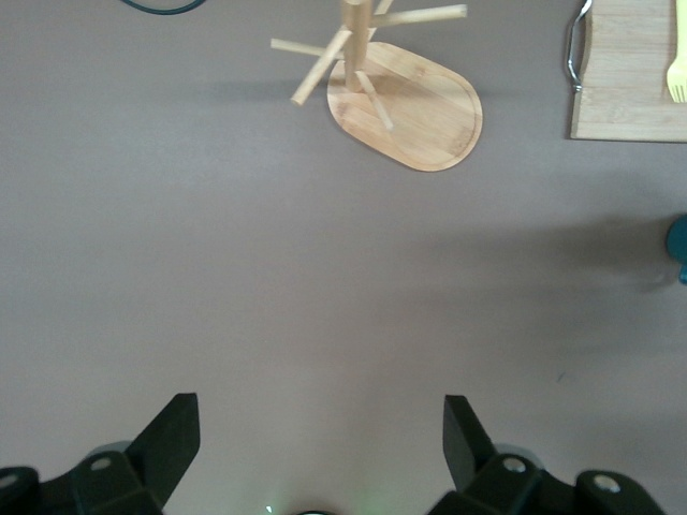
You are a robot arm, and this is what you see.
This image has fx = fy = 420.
Of the cutting board @ (631, 75) and pixel (164, 379), the one nearer the lens is the cutting board @ (631, 75).
The picture puts pixel (162, 365) at a depth of 64.4 cm.
The distance from the camera to pixel (572, 252) is 60.9 cm.
Looking through the camera, pixel (158, 279) is about 61.9 cm away.
Along the camera's viewing axis, pixel (119, 322) is 63.2 cm out.
Depth-wise, of pixel (102, 209) and pixel (37, 491), the nearer is pixel (37, 491).
